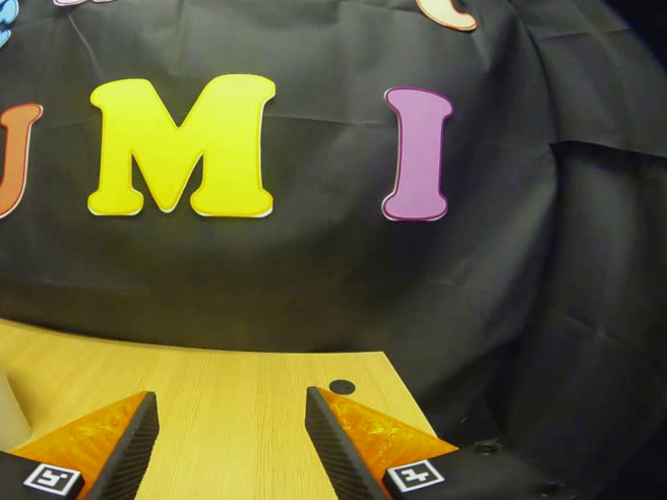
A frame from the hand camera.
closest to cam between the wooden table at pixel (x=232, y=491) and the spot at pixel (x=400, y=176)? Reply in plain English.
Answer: Between the wooden table at pixel (x=232, y=491) and the spot at pixel (x=400, y=176), the one that comes first in depth is the wooden table at pixel (x=232, y=491).
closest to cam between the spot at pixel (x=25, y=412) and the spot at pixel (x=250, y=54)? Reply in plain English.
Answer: Between the spot at pixel (x=25, y=412) and the spot at pixel (x=250, y=54), the one that comes first in depth is the spot at pixel (x=25, y=412).
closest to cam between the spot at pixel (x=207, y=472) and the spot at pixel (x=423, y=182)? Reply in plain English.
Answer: Between the spot at pixel (x=207, y=472) and the spot at pixel (x=423, y=182), the one that comes first in depth is the spot at pixel (x=207, y=472).
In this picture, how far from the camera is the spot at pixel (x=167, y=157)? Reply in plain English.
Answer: The distance from the camera to the spot at pixel (x=167, y=157) comes out to 19.8 inches.
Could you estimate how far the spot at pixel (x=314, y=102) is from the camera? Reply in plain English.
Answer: The spot at pixel (x=314, y=102) is at a depth of 22.0 inches.
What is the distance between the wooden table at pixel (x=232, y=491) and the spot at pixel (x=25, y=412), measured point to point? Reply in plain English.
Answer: From the wooden table at pixel (x=232, y=491) to the spot at pixel (x=25, y=412) it is 15.7 inches.
